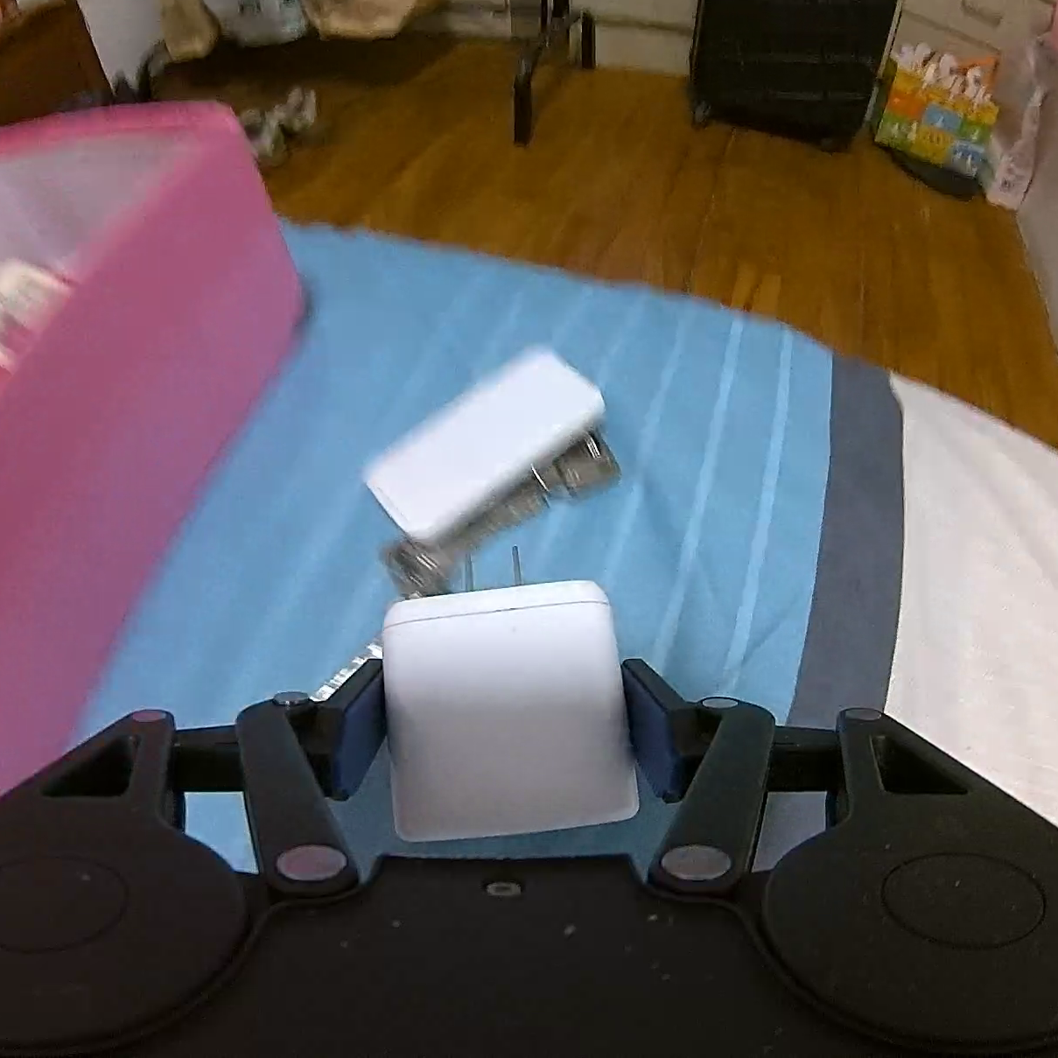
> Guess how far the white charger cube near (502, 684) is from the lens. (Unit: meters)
0.125 m
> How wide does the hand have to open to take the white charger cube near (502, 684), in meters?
0.047 m
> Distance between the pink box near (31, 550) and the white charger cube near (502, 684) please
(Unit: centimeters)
14.8 cm
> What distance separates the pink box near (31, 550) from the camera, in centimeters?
15.9 cm
